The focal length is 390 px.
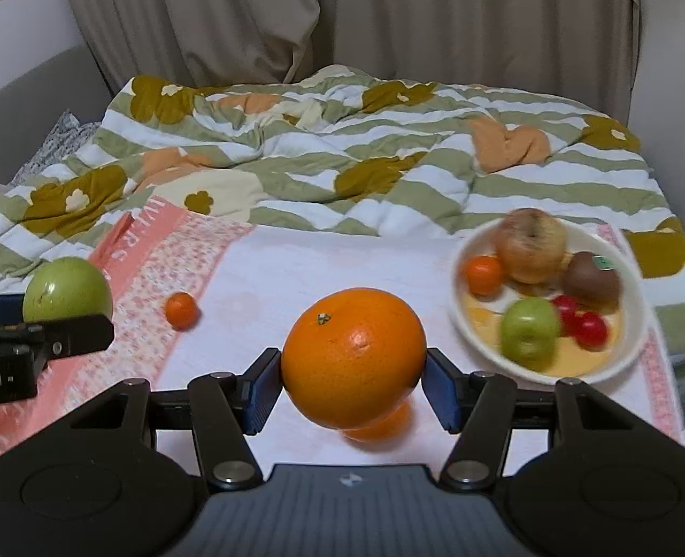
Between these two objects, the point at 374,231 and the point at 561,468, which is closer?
the point at 561,468

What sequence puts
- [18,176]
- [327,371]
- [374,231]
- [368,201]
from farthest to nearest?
[18,176]
[368,201]
[374,231]
[327,371]

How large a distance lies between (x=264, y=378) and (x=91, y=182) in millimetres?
1105

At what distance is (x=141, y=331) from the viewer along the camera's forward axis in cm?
39.4

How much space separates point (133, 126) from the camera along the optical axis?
105.5cm

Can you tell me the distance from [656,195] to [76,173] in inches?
60.38

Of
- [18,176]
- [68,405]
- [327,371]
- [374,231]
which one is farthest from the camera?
[18,176]

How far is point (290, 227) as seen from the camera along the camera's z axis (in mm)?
780

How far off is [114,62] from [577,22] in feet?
6.061

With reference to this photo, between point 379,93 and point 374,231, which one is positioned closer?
point 374,231

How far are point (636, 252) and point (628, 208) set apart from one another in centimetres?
25.0

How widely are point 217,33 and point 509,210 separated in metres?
1.184

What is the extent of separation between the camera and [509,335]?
29.5 centimetres

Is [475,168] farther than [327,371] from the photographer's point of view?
Yes

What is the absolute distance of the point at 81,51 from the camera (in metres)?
1.227

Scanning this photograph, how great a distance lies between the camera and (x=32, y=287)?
0.161 meters

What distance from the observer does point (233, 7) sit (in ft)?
3.747

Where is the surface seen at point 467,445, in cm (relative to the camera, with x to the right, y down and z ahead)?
(2.3, 3.1, 6.7)

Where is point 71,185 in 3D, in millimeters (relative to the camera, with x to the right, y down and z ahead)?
(-766, -253, 919)

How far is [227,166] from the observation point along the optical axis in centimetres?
100.4

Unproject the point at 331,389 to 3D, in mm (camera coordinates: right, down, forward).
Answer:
(-3, 34, 121)

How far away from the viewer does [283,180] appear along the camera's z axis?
0.858 meters

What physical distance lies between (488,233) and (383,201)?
35.0cm
